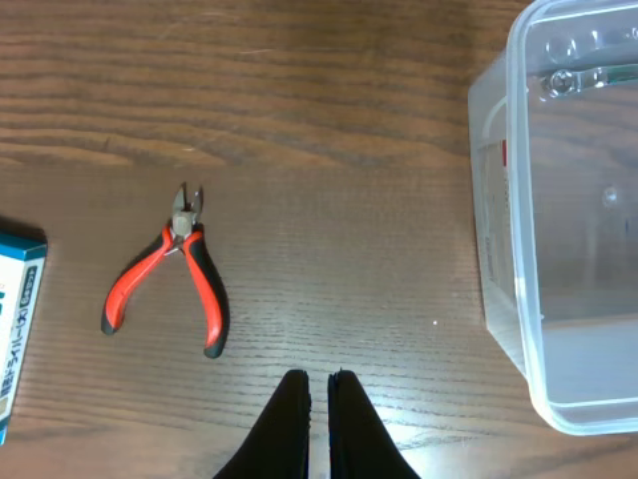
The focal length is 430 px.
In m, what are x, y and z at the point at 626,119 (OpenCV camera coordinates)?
(0.191, -0.075, 0.264)

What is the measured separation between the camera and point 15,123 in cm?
27.8

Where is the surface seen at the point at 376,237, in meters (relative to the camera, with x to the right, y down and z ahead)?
(0.037, -0.001, 0.278)

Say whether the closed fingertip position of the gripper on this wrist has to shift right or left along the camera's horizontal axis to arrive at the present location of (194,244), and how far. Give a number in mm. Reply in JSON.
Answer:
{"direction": "left", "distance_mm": 79}

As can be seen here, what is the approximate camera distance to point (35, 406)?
0.300 meters

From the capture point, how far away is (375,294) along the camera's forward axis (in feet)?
0.927

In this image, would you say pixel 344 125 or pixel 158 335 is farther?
pixel 158 335

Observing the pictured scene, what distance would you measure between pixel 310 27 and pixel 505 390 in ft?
0.876

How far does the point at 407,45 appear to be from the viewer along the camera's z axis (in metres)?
0.264

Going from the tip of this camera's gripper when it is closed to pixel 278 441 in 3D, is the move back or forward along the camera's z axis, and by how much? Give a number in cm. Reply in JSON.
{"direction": "back", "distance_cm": 3.2}

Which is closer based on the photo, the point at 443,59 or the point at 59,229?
the point at 443,59

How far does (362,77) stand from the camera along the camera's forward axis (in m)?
0.267

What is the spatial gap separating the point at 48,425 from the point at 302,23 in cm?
32.1

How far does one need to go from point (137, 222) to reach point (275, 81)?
0.418ft

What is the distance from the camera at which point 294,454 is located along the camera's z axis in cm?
6.3

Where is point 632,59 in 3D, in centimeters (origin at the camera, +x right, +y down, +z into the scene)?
(19.1, -11.0, 26.0)

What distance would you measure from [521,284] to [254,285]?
0.547 feet

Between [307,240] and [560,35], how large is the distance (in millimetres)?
198

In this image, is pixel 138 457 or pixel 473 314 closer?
pixel 473 314

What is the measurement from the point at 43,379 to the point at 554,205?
36.2cm

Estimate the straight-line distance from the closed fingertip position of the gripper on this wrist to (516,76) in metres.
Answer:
0.143

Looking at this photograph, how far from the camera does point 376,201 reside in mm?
276

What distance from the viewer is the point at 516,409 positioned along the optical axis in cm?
28.8

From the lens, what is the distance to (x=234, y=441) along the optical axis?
0.978ft

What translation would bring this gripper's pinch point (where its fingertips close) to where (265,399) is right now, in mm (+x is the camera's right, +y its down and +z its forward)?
(-36, 75, 199)
